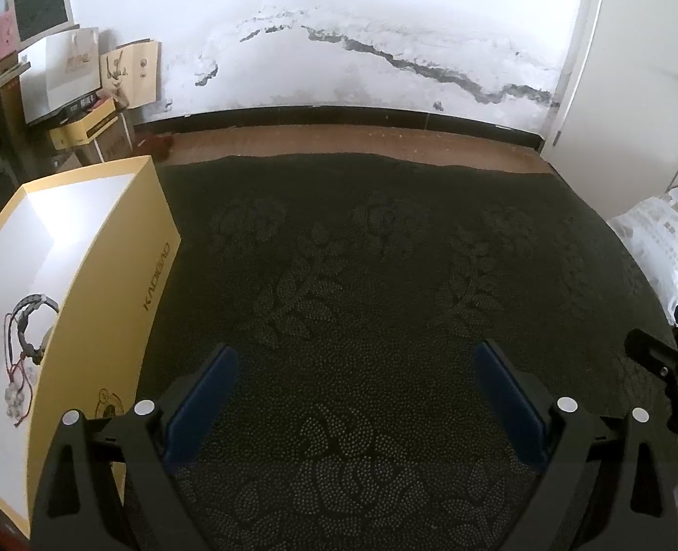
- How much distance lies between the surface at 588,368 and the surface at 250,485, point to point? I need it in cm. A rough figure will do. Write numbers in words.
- Thirty-three centimetres
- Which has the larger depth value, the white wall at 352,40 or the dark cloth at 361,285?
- The white wall
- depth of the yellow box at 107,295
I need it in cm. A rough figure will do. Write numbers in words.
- Seventeen centimetres
